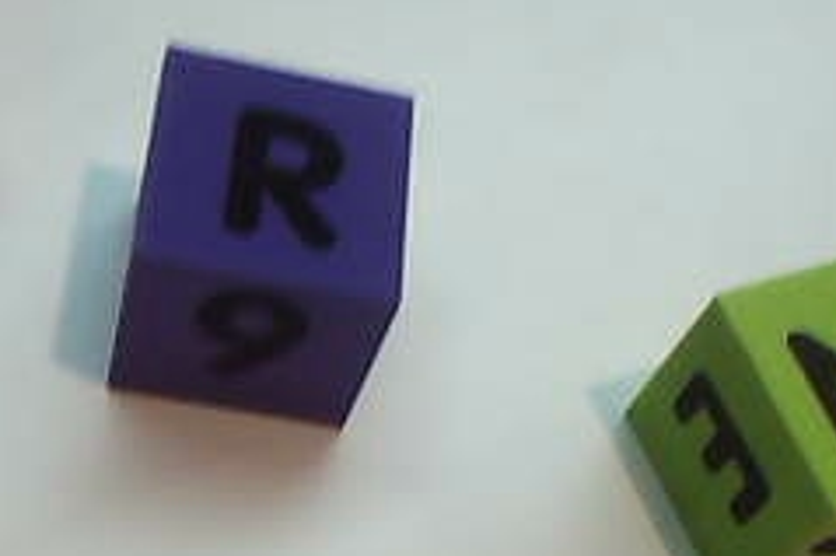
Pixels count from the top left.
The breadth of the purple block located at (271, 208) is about 5.0 cm.
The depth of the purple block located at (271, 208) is 30.0 cm.
